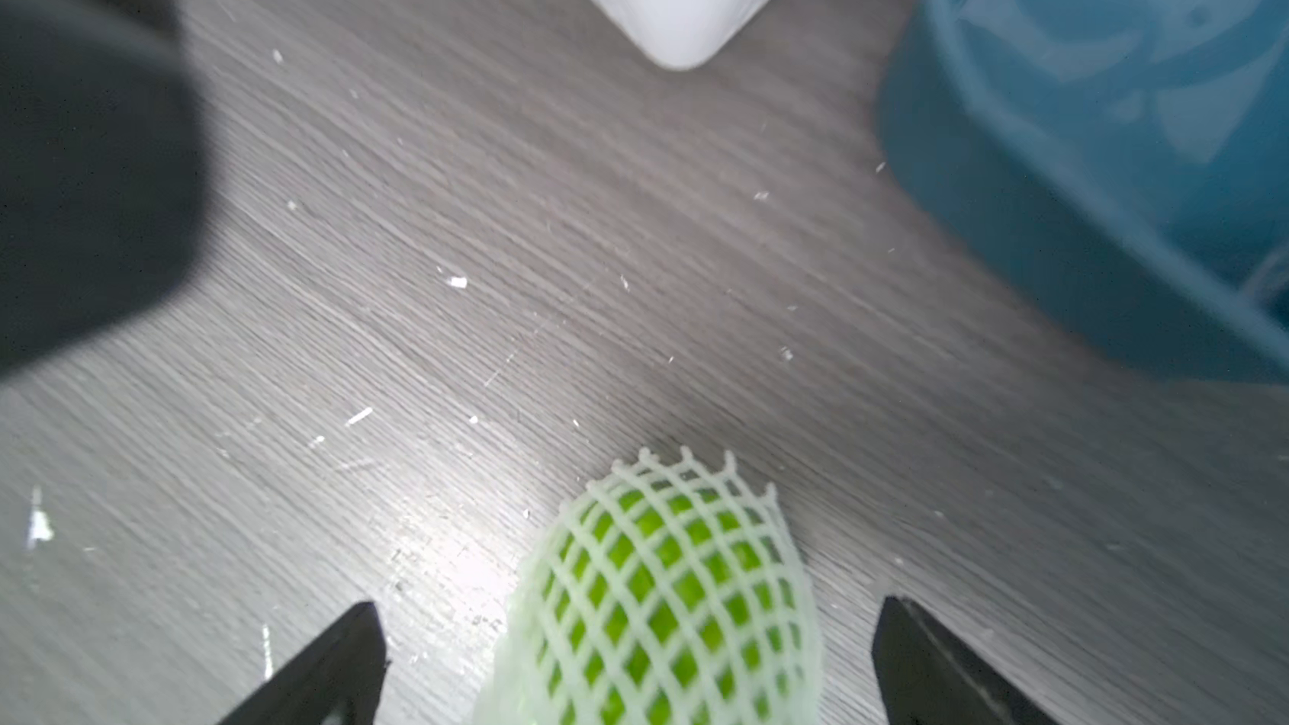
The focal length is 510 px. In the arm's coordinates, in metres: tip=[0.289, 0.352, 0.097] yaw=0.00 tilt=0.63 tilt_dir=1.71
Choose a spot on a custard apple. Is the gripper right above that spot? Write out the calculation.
Custard apple: pixel (673, 614)
Spot straight below the gripper: (656, 579)
Gap right in the image ≈ 0.004 m
Gap up in the image ≈ -0.006 m
Image right, in the arm's axes = (cos(yaw), sin(yaw)) = (cos(0.00), sin(0.00)) = (1.000, 0.000)
Image up, in the arm's axes = (-sin(yaw), cos(yaw)) = (0.000, 1.000)
Move = gap right × image right + gap up × image up = 0.004 × (1.000, 0.000) + (-0.006) × (0.000, 1.000) = (0.004, -0.006) m
Goal = tip + move = (0.289, 0.352) + (0.004, -0.006) = (0.293, 0.346) m
Distance to move = √(0.004² + (-0.006)²) = 0.007 m
Lined up (within 0.02 m)? 0.007 < 0.02, so yes
